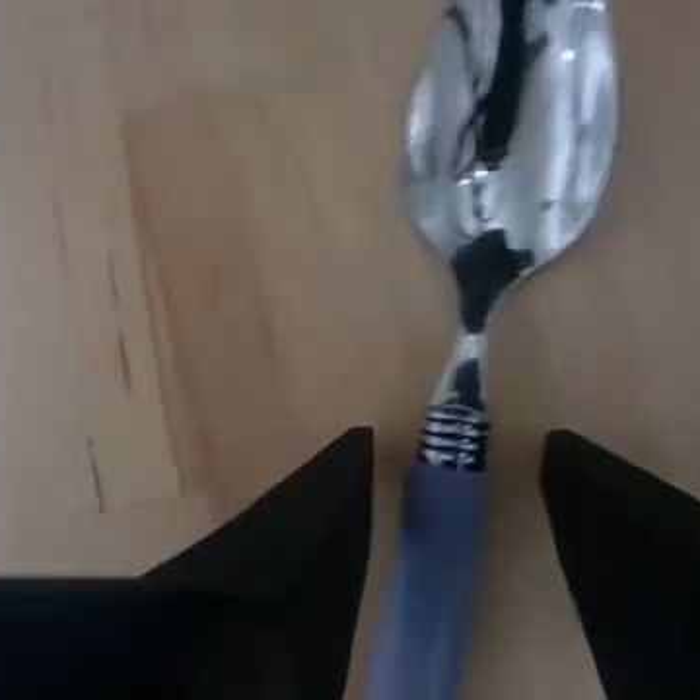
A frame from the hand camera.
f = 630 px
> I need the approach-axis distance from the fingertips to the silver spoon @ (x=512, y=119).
Still 0.9 cm.
